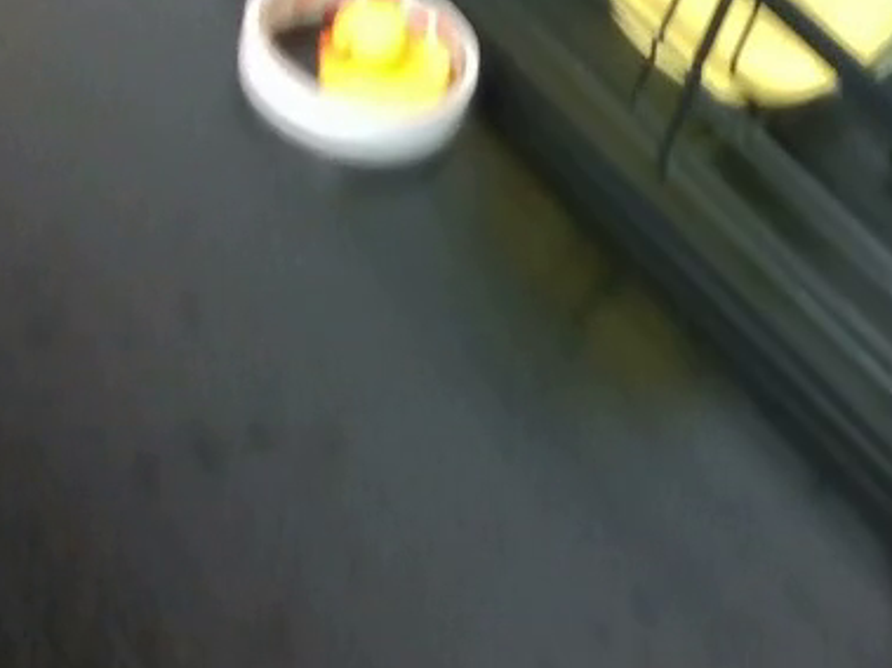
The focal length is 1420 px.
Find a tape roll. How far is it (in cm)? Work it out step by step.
Pixel: (368, 135)
Opposite edges: (242, 23), (470, 99)
Size in pixels = sqrt((470 - 242)^2 + (99 - 23)^2) = 240 px
Physical size: about 9.0 cm
Depth = focal length * physical size / size in pixels = 1420 * 9.0 / 240 = 53.2 cm
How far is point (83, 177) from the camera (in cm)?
48.9
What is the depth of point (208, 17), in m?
0.571
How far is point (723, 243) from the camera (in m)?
0.558
